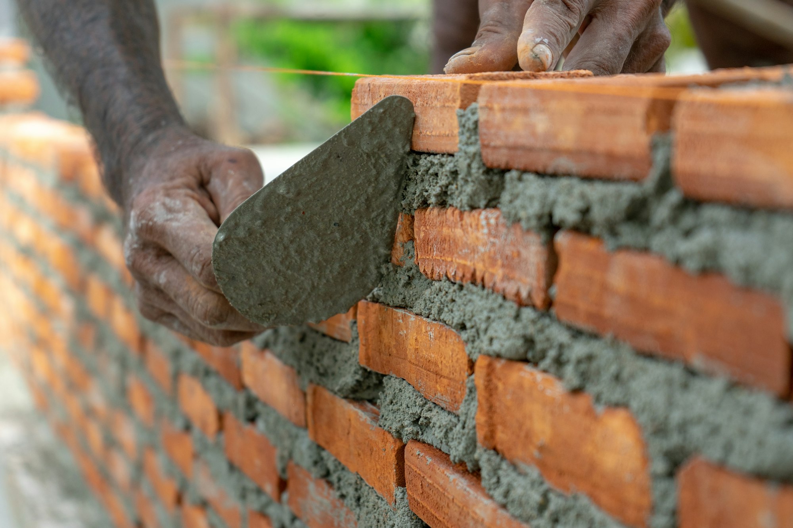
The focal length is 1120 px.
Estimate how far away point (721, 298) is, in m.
0.519
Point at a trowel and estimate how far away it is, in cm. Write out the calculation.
Position in the image: (319, 224)
Edge pixels: (243, 315), (413, 112)
Size in the image = sqrt((413 - 243)^2 + (315 - 112)^2) = 265 px
Real size ≈ 17.0 cm
Distance from the camera = focal length * real size / size in the image = 1120 * 17.0 / 265 = 71.8 cm
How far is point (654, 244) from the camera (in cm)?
54.6
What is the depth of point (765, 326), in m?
0.505
